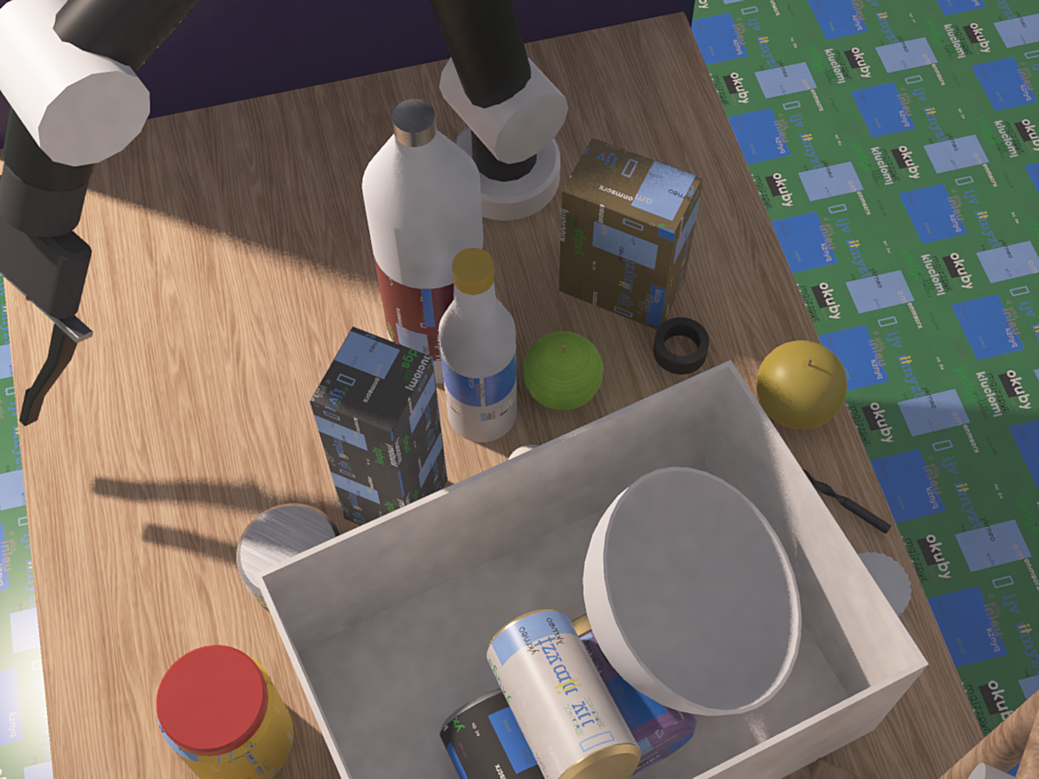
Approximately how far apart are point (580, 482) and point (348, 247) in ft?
1.160

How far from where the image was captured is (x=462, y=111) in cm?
122.5

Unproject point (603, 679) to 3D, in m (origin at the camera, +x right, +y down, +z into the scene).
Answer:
(0.061, 0.210, 1.019)

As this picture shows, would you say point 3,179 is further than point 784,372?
No

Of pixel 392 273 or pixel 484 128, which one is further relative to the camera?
pixel 484 128

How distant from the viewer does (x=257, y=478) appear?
1194mm

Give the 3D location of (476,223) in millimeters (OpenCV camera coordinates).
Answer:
(-32, -126, 1068)

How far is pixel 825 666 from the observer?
3.642 ft

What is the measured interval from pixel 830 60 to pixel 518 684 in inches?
71.10

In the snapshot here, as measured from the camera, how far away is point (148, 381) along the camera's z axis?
1.238m

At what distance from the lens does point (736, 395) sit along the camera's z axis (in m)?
1.057

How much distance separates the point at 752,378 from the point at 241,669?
0.511 meters

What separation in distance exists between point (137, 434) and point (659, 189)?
49.1 cm

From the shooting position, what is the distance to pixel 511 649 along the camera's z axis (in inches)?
38.75

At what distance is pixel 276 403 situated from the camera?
1.227m

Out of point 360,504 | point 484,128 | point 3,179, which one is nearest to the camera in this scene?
point 3,179

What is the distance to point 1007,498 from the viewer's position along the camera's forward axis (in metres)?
2.099

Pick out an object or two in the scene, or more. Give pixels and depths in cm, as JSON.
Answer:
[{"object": "bowl", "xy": [693, 594], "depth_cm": 107.1}, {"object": "bottle", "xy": [478, 352], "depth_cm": 107.9}]
